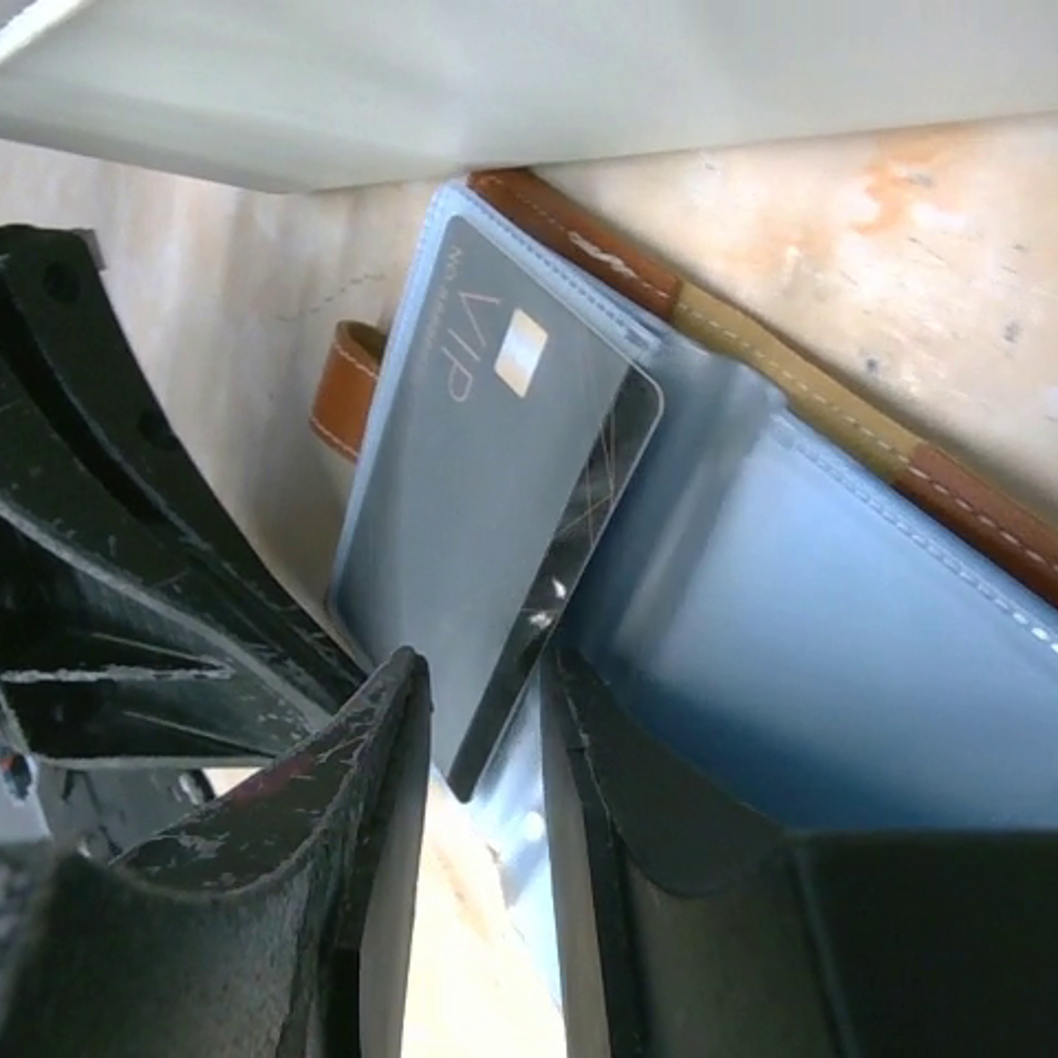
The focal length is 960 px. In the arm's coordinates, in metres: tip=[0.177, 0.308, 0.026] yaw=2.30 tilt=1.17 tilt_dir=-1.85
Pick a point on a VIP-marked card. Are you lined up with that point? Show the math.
VIP-marked card: at (488, 497)
Going straight down, the gripper lands at: (506, 665)
Offset right in the image ≈ -0.003 m
Offset up in the image ≈ 0.027 m
Image right, in the arm's axes = (cos(yaw), sin(yaw)) = (cos(2.30), sin(2.30)) = (-0.666, 0.746)
Image up, in the arm's axes = (-sin(yaw), cos(yaw)) = (-0.746, -0.666)
Move = offset right × image right + offset up × image up = -0.003 × (-0.666, 0.746) + 0.027 × (-0.746, -0.666) = (-0.018, -0.020) m
New position = tip + move = (0.177, 0.308) + (-0.018, -0.020) = (0.159, 0.288) m
Distance to move = √((-0.018)² + (-0.020)²) = 0.027 m
Lined up (within 0.02 m)? 0.027 ≥ 0.02, so no
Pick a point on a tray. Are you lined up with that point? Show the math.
Tray: at (679, 89)
Going straight down, the gripper lands at: (506, 665)
Offset right in the image ≈ 0.045 m
Offset up in the image ≈ 0.071 m
Image right, in the arm's axes = (cos(yaw), sin(yaw)) = (cos(2.30), sin(2.30)) = (-0.666, 0.746)
Image up, in the arm's axes = (-sin(yaw), cos(yaw)) = (-0.746, -0.666)
Move = offset right × image right + offset up × image up = 0.045 × (-0.666, 0.746) + 0.071 × (-0.746, -0.666) = (-0.083, -0.014) m
New position = tip + move = (0.177, 0.308) + (-0.083, -0.014) = (0.094, 0.294) m
Distance to move = √((-0.083)² + (-0.014)²) = 0.084 m
Lined up (within 0.02 m)? 0.084 ≥ 0.02, so no
